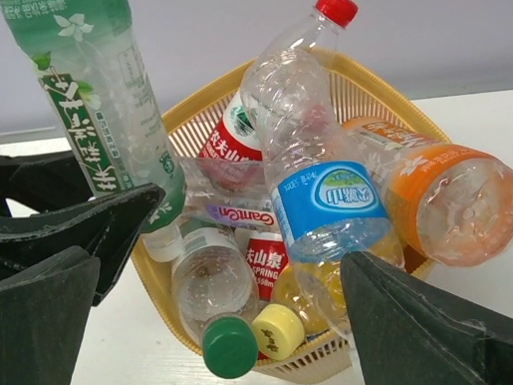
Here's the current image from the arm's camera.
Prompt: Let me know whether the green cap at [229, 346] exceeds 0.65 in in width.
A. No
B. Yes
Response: B.

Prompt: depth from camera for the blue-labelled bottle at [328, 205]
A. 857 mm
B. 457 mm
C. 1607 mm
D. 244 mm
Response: D.

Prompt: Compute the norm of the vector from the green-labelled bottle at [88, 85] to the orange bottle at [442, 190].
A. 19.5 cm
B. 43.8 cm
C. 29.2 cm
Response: A.

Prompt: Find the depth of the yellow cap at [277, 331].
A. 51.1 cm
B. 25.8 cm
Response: B.

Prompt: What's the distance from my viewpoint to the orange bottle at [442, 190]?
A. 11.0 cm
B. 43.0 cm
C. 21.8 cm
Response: C.

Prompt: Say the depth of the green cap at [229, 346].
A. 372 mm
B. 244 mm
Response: B.

